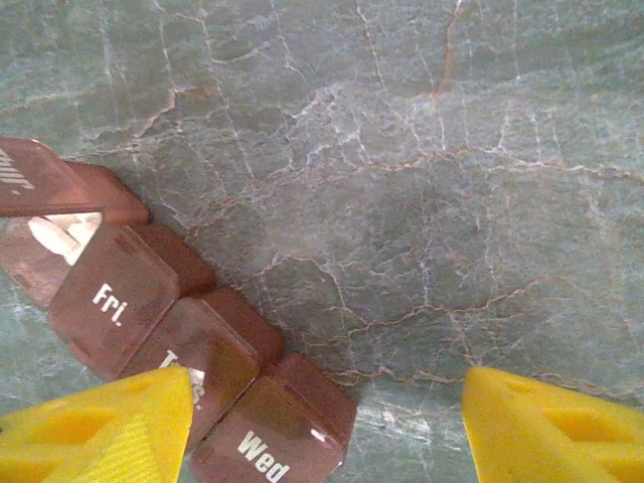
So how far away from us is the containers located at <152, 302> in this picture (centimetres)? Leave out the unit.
10.2
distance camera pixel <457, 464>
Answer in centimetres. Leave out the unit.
10.9
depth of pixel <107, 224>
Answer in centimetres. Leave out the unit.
10.4
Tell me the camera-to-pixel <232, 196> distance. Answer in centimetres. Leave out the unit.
11.8
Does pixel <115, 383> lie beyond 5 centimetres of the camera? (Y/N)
Y
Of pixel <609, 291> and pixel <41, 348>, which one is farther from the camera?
pixel <41, 348>
